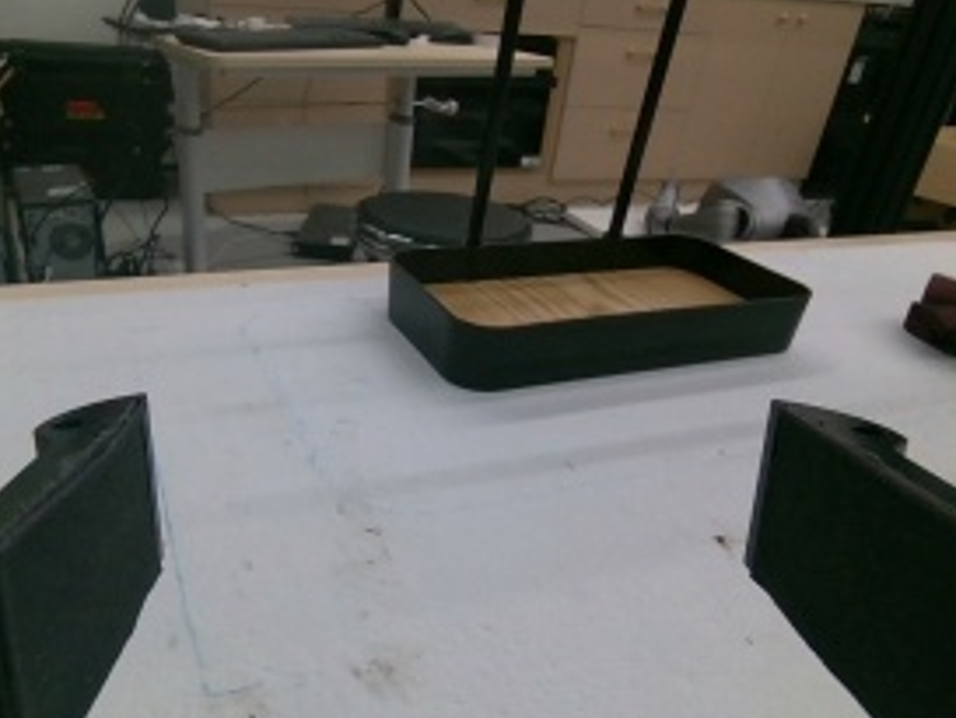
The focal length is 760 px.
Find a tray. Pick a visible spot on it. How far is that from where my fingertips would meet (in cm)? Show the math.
Where the fingertips would meet: pixel (443, 453), depth ≈ 11.4 cm
Tray: pixel (586, 288), depth ≈ 41.8 cm
Ahead = object depth - fingertip depth = 41.8 - 11.4 = 30.4 cm
Right of the fingertips ≈ 10.4 cm
Down from the fingertips ≈ -7.0 cm
Straight-line distance = √(ahead² + right² + down²) = √(30.4² + 10.4² + (-7.0)²) = 32.9 cm
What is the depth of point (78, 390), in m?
0.312
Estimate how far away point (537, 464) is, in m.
0.288
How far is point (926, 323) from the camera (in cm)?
40.2
